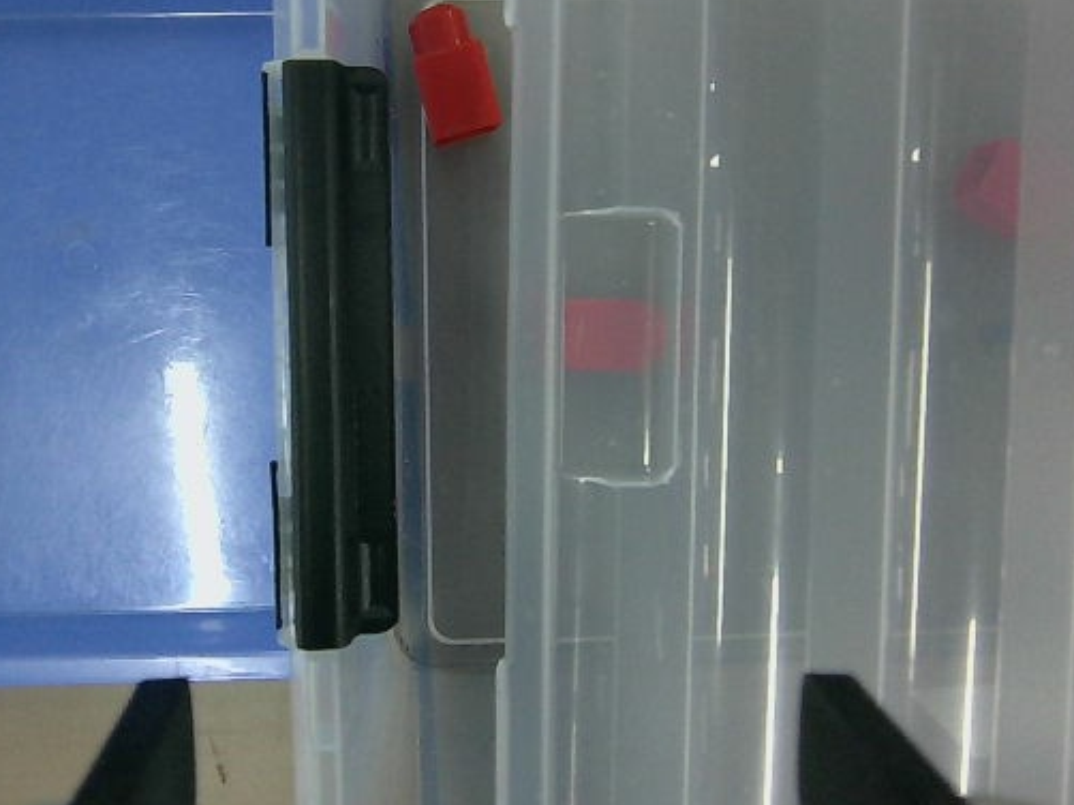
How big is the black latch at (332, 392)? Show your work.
True size ≈ 17.8 cm
Edge pixels: (327, 62), (337, 646)
Apparent size = √((337 - 327)² + (646 - 62)²) = 584 px
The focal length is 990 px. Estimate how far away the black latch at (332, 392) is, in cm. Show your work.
Distance = focal length × true size / apparent size = 990 × 17.8 / 584 = 30.2 cm
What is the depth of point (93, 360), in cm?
47.0
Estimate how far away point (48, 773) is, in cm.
48.4
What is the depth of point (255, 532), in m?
0.477
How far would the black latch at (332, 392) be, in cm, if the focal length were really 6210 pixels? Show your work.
Distance = focal length × true size / apparent size = 6210 × 17.8 / 584 = 189.3 cm
